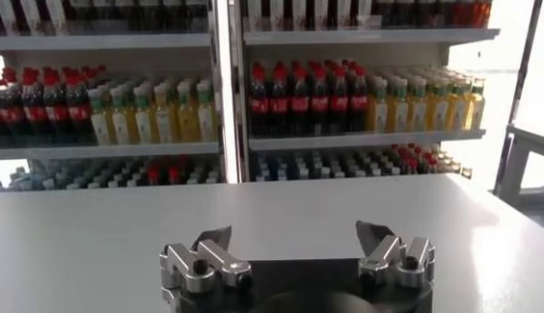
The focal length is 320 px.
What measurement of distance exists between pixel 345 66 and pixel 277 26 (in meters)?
0.318

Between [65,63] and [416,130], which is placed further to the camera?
[65,63]

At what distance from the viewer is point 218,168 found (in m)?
1.341

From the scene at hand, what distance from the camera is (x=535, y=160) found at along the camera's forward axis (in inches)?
79.52

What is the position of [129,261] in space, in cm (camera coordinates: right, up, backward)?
(-18.2, -13.5, -41.5)

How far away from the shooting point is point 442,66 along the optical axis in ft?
4.734

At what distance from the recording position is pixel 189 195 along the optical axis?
58.9 cm

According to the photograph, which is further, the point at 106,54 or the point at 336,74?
the point at 106,54

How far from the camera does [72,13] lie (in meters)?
1.081

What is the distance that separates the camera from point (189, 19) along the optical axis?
3.572 feet

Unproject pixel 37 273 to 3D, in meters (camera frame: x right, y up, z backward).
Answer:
(-0.286, -0.144, -0.399)

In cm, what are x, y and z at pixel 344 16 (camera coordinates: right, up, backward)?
(24.9, 47.6, -108.5)

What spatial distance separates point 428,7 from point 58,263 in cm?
123.7

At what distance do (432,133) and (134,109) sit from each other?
1.083 meters

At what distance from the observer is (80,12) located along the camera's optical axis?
1.067m

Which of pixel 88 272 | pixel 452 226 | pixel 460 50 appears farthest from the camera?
pixel 460 50

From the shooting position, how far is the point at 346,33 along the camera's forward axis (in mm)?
1066

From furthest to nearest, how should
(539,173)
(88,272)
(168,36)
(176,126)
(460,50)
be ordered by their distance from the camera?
(539,173), (460,50), (176,126), (168,36), (88,272)

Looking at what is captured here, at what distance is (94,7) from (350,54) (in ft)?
3.259

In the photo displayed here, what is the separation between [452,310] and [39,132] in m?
1.321

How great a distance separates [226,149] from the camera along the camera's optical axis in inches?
41.10

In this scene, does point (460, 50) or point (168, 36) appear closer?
point (168, 36)

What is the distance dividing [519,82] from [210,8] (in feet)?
3.337
